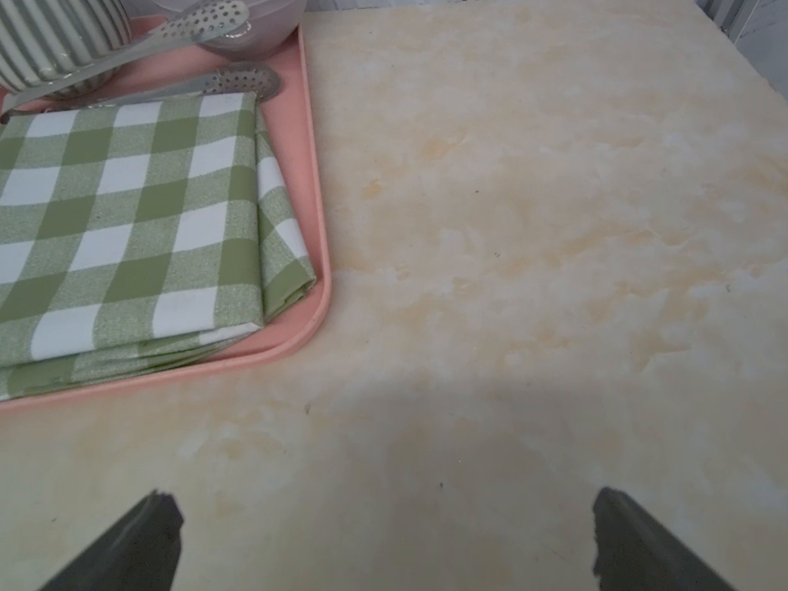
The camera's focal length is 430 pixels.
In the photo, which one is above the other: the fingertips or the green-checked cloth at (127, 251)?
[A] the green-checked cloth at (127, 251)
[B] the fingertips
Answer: A
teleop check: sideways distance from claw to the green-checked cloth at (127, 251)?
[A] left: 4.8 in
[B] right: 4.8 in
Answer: A
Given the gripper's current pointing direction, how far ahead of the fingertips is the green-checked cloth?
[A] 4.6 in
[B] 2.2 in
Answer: A
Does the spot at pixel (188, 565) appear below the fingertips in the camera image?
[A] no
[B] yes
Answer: B
